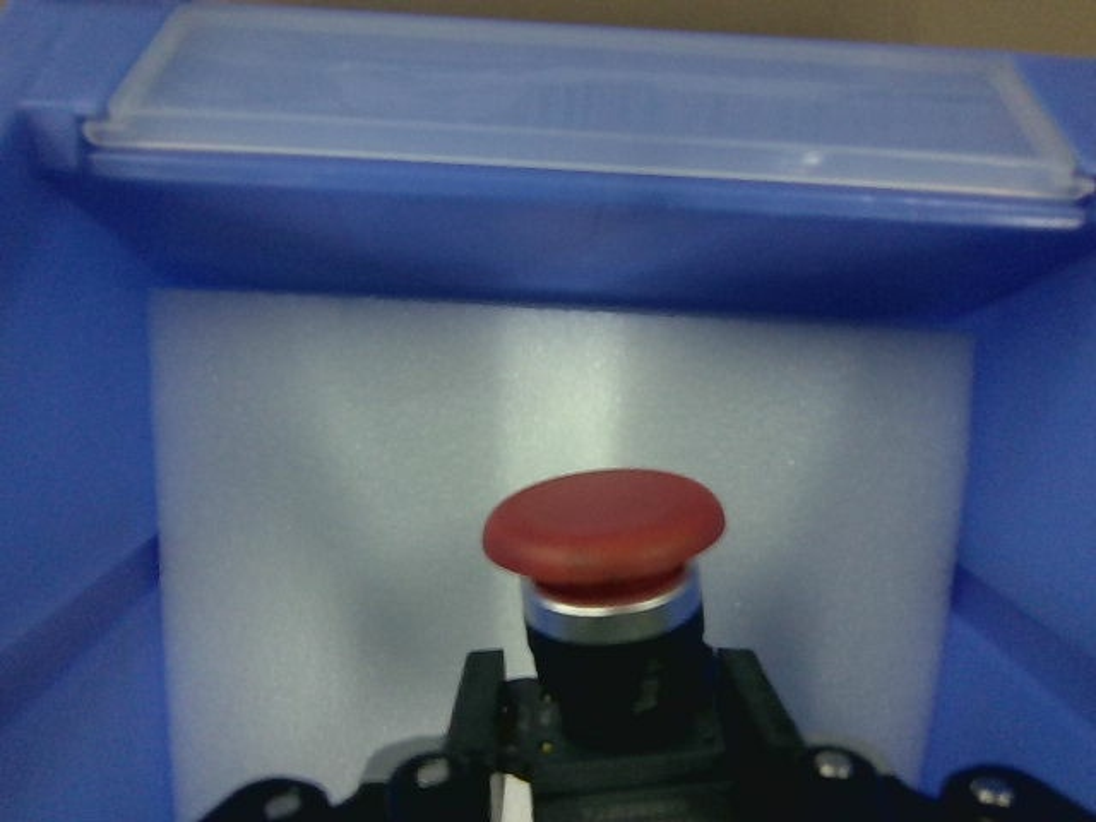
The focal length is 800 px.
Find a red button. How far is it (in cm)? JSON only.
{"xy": [607, 538], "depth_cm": 13.3}
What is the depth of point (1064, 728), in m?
0.146
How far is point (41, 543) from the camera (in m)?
0.132
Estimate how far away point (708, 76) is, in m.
0.144
